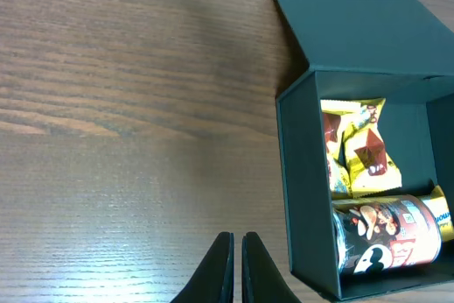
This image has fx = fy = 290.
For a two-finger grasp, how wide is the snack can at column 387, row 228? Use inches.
The snack can at column 387, row 228: about 2.3 inches.
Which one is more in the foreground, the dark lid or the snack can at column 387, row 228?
The snack can is closest.
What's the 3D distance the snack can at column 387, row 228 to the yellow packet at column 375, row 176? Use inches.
approx 2.2 inches
